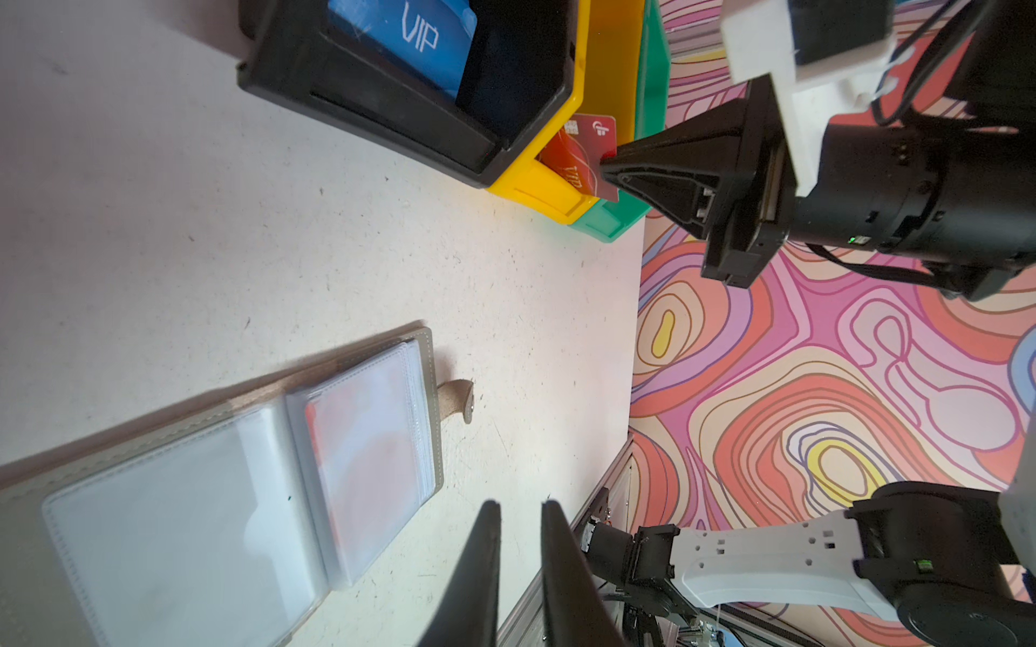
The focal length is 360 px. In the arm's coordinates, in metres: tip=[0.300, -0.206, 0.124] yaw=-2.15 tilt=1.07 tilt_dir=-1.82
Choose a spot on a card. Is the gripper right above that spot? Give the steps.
Card: at (573, 153)
Going straight down, the gripper lands at: (292, 430)
Gap right in the picture ≈ 0.167 m
Gap up in the picture ≈ 0.125 m
Picture right, in the arm's axes = (cos(yaw), sin(yaw)) = (cos(-2.15), sin(-2.15)) = (-0.547, -0.837)
Picture up, in the arm's axes = (-sin(yaw), cos(yaw)) = (0.837, -0.547)
Move = gap right × picture right + gap up × picture up = 0.167 × (-0.547, -0.837) + 0.125 × (0.837, -0.547) = (0.013, -0.208) m
Goal = tip + move = (0.300, -0.206) + (0.013, -0.208) = (0.313, -0.414) m
Length of the move = √(0.013² + (-0.208)²) = 0.208 m
Lined up (within 0.02 m)? 0.208 ≥ 0.02, so no
